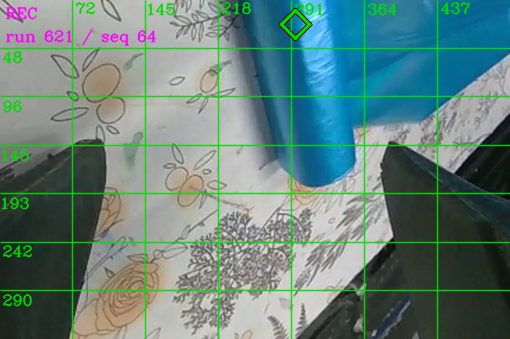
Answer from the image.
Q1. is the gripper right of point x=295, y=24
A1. no

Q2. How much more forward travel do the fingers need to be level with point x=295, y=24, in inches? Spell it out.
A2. two inches

